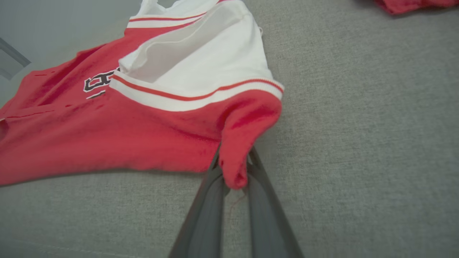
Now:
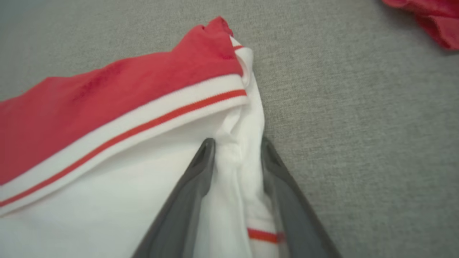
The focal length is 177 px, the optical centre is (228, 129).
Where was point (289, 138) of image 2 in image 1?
[287, 68]
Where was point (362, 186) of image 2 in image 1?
[333, 87]
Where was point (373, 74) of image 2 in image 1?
[343, 32]
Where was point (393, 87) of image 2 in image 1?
[356, 37]
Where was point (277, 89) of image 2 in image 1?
[280, 44]
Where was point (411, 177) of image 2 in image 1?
[366, 80]
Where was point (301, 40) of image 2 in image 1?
[296, 20]
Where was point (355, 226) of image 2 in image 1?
[329, 107]
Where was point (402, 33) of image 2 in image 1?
[364, 10]
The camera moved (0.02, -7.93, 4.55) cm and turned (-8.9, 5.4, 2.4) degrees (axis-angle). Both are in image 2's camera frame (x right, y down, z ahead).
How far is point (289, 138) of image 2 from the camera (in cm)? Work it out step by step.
Same point in image 1: (287, 68)
Lens distortion: small
Without the rotation = (287, 68) rotated by (8.9, -5.4, -2.4) degrees = (269, 35)
Parallax in y = 35 - 138 = -103 px
Pixels from centre = 35 - 129 = -94 px
Depth = (focal length * move down - pixels from centre * move ahead) / parallax = (177 * (-7.93) - (-94) * 4.55) / (-103) = (-1403.61 - (-427.7)) / (-103) = -975.91 / (-103) = 9.5 cm
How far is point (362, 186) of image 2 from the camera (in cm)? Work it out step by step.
Same point in image 1: (333, 87)
Lens distortion: small
Without the rotation = (333, 87) rotated by (8.9, -5.4, -2.4) degrees = (314, 55)
Parallax in y = 55 - 186 = -131 px
Pixels from centre = 55 - 129 = -74 px
Depth = (focal length * move down - pixels from centre * move ahead) / parallax = (177 * (-7.93) - (-74) * 4.55) / (-131) = (-1403.61 - (-336.7)) / (-131) = -1066.91 / (-131) = 8.1 cm
